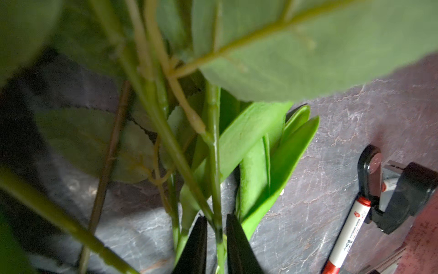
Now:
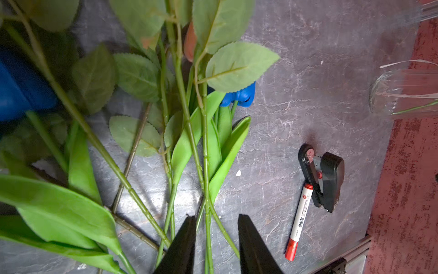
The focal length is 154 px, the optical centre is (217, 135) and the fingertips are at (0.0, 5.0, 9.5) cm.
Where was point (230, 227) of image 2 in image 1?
[261, 260]
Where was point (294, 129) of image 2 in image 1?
[362, 124]
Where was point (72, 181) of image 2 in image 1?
out of view
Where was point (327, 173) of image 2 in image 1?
[409, 193]
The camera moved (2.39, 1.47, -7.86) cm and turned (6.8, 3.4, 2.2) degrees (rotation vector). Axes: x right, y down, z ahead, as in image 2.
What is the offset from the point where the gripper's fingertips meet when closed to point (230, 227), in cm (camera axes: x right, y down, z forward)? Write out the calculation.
Match in image 1: (261, 260)
Lens distortion: small
With the camera's turn undone = (261, 260) rotated by (-6.8, -3.4, -2.2) degrees = (261, 289)
Parallax in y = 289 - 227 = 62 px
Pixels from centre = 289 - 135 = 154 px
Depth = (focal length × move down - pixels from centre × move ahead) / parallax = (154 × 1.47 - 154 × (-7.86)) / 62 = (226.38 - (-1210.44)) / 62 = 1436.82 / 62 = 23.2 cm
Right of the camera ≈ 2.0 cm
Down from the camera ≈ 13.0 cm
From the fingertips = (right, down, depth) - fingertips = (2.0, 13.0, 23.2) - (0.0, 5.0, 9.5) = (2.0, 8.0, 13.7) cm
Between the fingers? no
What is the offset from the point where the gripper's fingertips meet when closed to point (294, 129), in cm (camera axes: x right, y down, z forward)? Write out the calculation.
Match in image 1: (362, 124)
Lens distortion: small
With the camera's turn undone = (362, 124) rotated by (-6.8, -3.4, -2.2) degrees = (345, 137)
Parallax in x = 345 - 294 = 51 px
Pixels from centre = 345 - 217 = 128 px
Depth = (focal length × move right - pixels from centre × move ahead) / parallax = (154 × 2.39 - 128 × (-7.86)) / 51 = (368.06 - (-1006.08)) / 51 = 1374.14 / 51 = 26.9 cm
Right of the camera = (x - centre x) × depth / focal length = (294 - 217) × 26.9 / 154 = 13.4 cm
Down from the camera = (y - centre y) × depth / focal length = (129 - 135) × 26.9 / 154 = -1.0 cm
From the fingertips = (right, down, depth) - fingertips = (13.4, -1.0, 26.9) - (0.0, 5.0, 9.5) = (13.4, -6.0, 17.4) cm
Between the fingers? no
